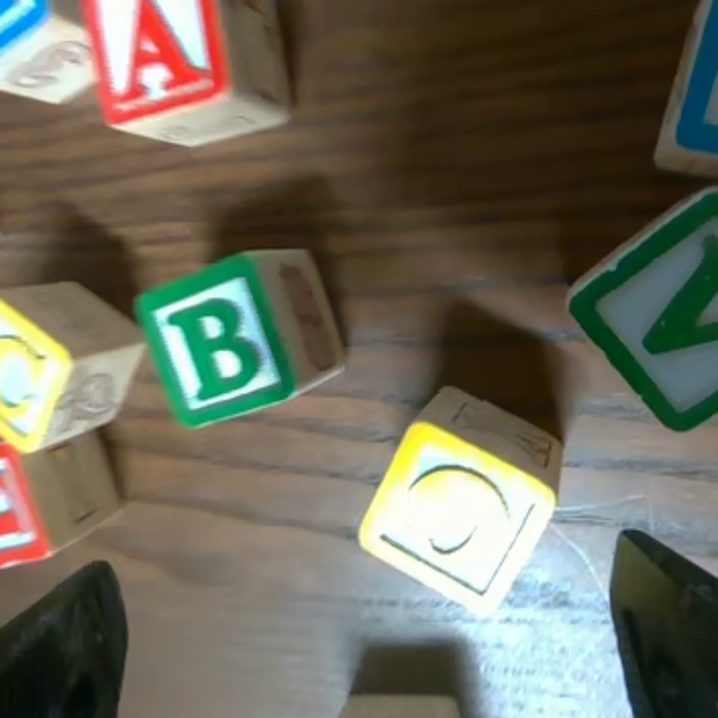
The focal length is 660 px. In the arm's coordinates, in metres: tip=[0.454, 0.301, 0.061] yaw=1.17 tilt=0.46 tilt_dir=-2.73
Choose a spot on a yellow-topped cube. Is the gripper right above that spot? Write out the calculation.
Yellow-topped cube: at (459, 506)
Spot straight below the gripper: (407, 526)
Error right in the image ≈ 0.011 m
Error up in the image ≈ 0.005 m
Image right, in the arm's axes = (cos(yaw), sin(yaw)) = (cos(1.17), sin(1.17)) = (0.390, 0.921)
Image up, in the arm's axes = (-sin(yaw), cos(yaw)) = (-0.921, 0.390)
Move = error right * image right + error up * image up = 0.011 * (0.390, 0.921) + 0.005 * (-0.921, 0.390) = (0.000, 0.012) m
New position = tip + move = (0.454, 0.301) + (0.000, 0.012) = (0.454, 0.313) m
Distance to move = sqrt(0.000^2 + 0.012^2) = 0.012 m
Lined up (within 0.02 m)? 0.012 < 0.02, so yes
